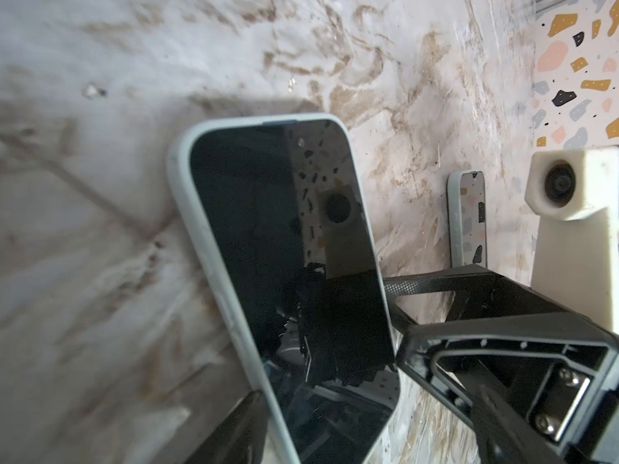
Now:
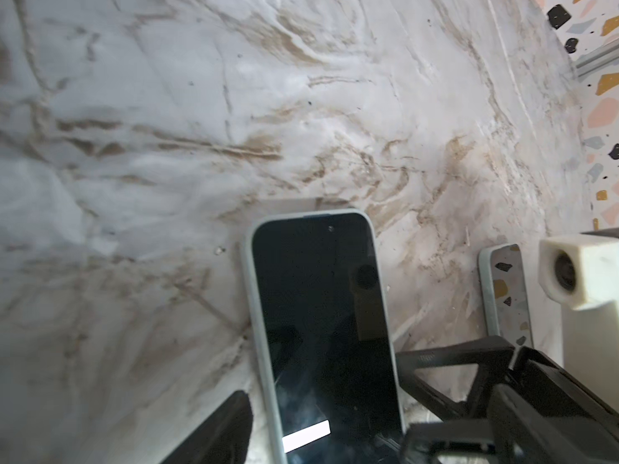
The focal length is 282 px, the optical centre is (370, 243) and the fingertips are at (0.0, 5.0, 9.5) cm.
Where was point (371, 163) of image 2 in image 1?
[339, 27]
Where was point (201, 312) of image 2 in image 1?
[68, 195]
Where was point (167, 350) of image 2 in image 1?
out of view
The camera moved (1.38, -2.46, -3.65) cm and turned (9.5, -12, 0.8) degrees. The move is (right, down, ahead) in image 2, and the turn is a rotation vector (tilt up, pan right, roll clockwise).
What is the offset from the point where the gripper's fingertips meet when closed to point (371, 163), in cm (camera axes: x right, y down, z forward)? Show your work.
Same point in image 1: (339, 27)
Lens distortion: small
Without the rotation = (339, 27) rotated by (-9.5, 12, -0.8) degrees = (396, 94)
Shift in y = 94 - 163 = -69 px
Pixels from centre = 94 - 243 = -149 px
Depth = (focal length · move down - pixels from centre · move ahead) / shift = (282 · (-2.46) - (-149) · (-3.65)) / (-69) = (-693.72 - 543.85) / (-69) = -1237.57 / (-69) = 17.9 cm
Right of the camera ≈ 0.1 cm
Down from the camera ≈ -4.8 cm
Offset = (right, down, depth) - fingertips = (0.1, -4.8, 17.9) - (0.0, 5.0, 9.5) = (0.1, -9.8, 8.4) cm
Would the fingertips close on that exact spot? no
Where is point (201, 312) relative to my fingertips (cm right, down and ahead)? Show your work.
Same point in image 1: (68, 195)
Lens distortion: small, but non-square pixels can throw off triangulation
Depth by eye ≈ 11.8 cm
Right of the camera ≈ -7.0 cm
Down from the camera ≈ 2.7 cm
Offset = (right, down, depth) - fingertips = (-7.0, 2.7, 11.8) - (0.0, 5.0, 9.5) = (-7.0, -2.3, 2.3) cm
Would the fingertips close on that exact spot? no
